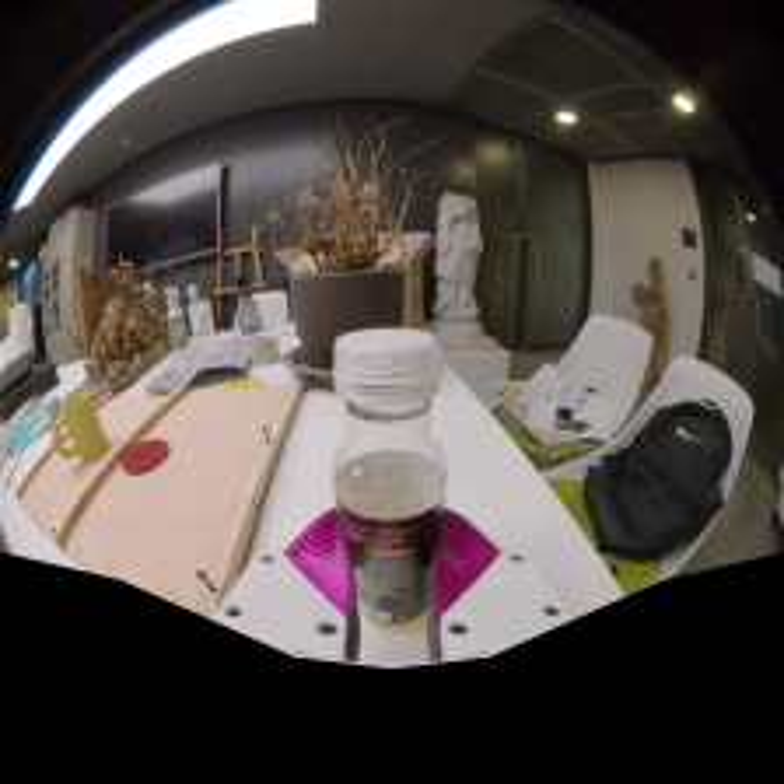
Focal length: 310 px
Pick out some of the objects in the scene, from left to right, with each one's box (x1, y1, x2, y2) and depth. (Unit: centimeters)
red round coaster: [122, 441, 172, 476]; 32.2 cm
white statue: [186, 284, 214, 336]; 202.4 cm
wooden easel: [214, 224, 266, 329]; 217.0 cm
white statue: [430, 192, 497, 350]; 206.2 cm
white chair: [556, 315, 651, 434]; 99.4 cm

